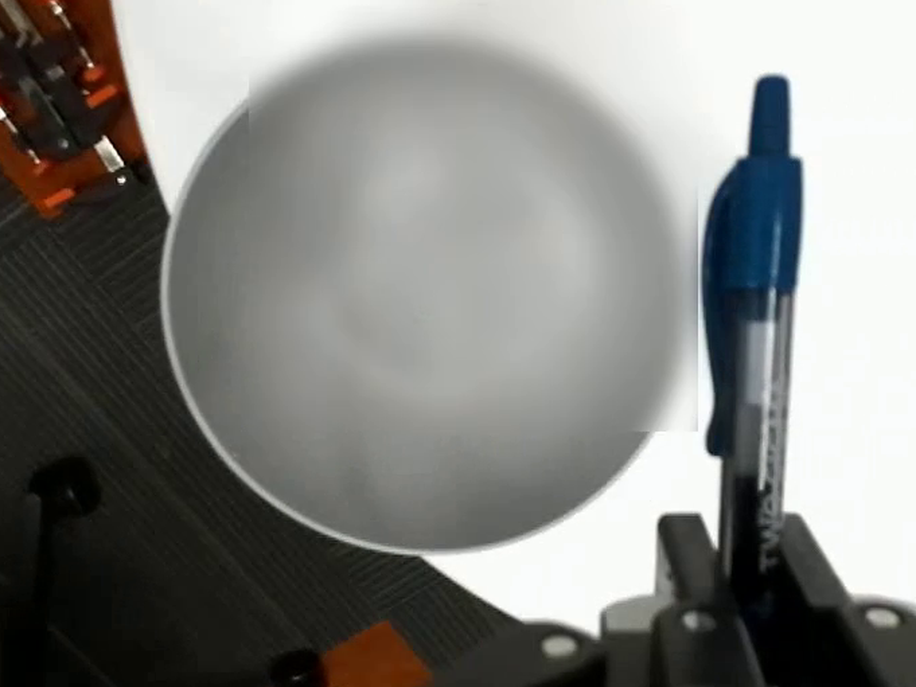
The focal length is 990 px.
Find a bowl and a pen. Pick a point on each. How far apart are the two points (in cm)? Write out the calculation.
Bowl: pixel (420, 293), depth ≈ 38.5 cm
Pen: pixel (757, 238), depth ≈ 14.2 cm
Offset across the image ≈ 8.8 cm
Depth offset = 38.5 − 14.2 = 24.3 cm
Total distance = √(offset across the image² + depth offset²) = √(8.8² + 24.3²) = 25.8 cm
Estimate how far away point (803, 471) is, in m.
0.412
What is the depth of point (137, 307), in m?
1.090
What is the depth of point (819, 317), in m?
0.386
